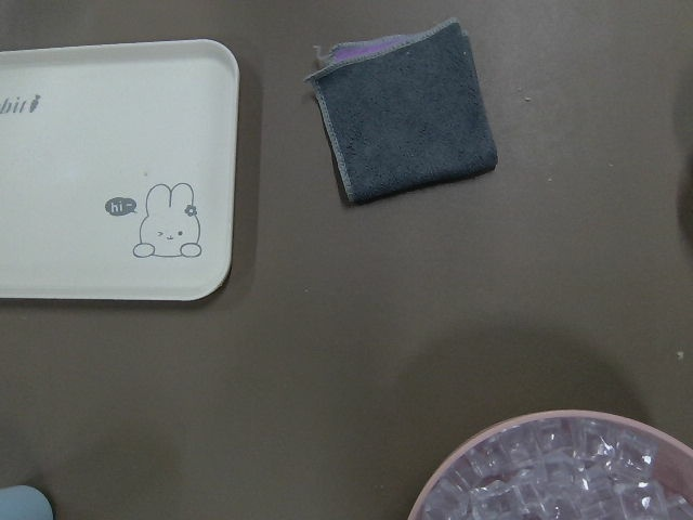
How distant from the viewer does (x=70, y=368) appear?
41.6 centimetres

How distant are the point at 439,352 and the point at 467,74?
0.716ft

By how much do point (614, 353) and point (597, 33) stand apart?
0.821 ft

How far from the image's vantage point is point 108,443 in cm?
40.4

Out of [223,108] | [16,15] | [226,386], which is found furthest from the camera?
[16,15]

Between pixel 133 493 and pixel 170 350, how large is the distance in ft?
0.38

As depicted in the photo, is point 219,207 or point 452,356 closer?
point 452,356

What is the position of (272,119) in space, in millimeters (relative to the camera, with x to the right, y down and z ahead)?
(-63, -117, 421)

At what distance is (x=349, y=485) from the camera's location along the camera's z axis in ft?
1.24

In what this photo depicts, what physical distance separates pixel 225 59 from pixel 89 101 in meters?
0.13

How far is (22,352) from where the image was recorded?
0.42 metres

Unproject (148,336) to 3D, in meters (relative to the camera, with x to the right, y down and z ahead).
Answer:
(-0.163, 0.064, 0.411)

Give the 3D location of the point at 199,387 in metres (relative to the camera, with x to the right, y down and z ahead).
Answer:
(-0.118, 0.103, 0.401)

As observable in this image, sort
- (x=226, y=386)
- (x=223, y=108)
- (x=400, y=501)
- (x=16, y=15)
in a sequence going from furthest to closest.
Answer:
(x=16, y=15) → (x=223, y=108) → (x=226, y=386) → (x=400, y=501)

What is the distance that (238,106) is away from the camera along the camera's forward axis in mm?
426

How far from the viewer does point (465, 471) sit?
0.30 meters

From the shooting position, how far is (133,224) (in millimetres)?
424

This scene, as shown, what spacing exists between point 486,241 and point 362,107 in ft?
0.48

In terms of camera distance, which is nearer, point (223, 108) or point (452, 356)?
point (452, 356)

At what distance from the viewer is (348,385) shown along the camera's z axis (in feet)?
1.27

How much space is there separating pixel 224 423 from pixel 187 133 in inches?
9.52

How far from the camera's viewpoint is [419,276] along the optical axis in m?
0.39

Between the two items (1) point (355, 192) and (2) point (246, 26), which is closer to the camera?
(1) point (355, 192)
